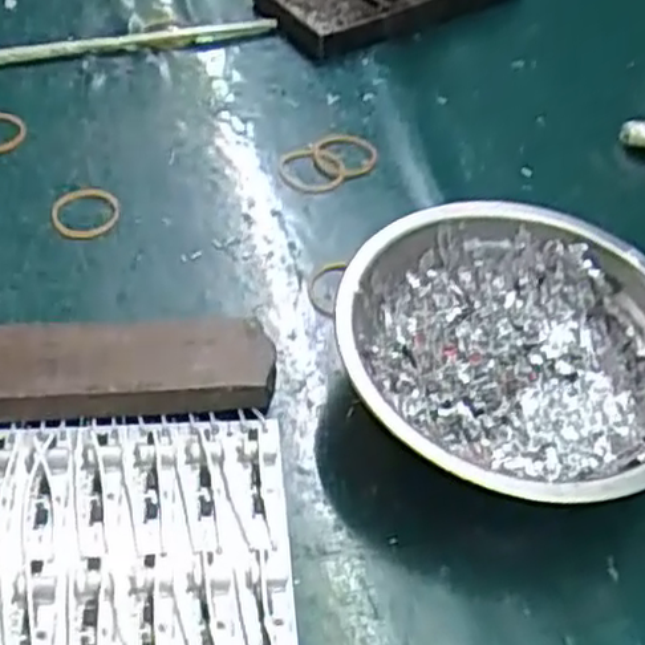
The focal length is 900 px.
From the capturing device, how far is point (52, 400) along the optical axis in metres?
0.311

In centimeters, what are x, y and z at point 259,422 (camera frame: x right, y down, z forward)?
(-2.3, 3.6, 32.4)

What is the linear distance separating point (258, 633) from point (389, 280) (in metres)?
0.135

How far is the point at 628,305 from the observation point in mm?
340

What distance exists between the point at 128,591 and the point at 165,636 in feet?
0.060

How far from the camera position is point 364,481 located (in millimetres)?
316

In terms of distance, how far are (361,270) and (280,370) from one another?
0.162ft

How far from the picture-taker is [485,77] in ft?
1.489

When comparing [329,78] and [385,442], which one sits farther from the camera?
[329,78]

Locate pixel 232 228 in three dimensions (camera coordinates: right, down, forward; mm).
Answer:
(-39, -41, 387)

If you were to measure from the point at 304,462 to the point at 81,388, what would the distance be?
0.271 feet

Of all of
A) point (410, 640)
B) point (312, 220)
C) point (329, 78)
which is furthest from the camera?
point (329, 78)

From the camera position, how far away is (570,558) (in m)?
0.304

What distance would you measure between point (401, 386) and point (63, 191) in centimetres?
18.0

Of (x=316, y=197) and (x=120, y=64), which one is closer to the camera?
(x=316, y=197)

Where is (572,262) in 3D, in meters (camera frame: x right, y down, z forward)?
(0.095, -0.023, 0.347)

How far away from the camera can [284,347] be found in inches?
13.73

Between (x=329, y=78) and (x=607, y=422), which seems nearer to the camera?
(x=607, y=422)

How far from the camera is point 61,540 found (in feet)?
0.957

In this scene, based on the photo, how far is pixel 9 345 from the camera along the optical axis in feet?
1.050

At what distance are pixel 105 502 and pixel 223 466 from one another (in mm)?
42

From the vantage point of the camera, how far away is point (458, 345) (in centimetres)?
34.5

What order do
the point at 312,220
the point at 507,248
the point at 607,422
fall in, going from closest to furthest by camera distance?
1. the point at 607,422
2. the point at 507,248
3. the point at 312,220
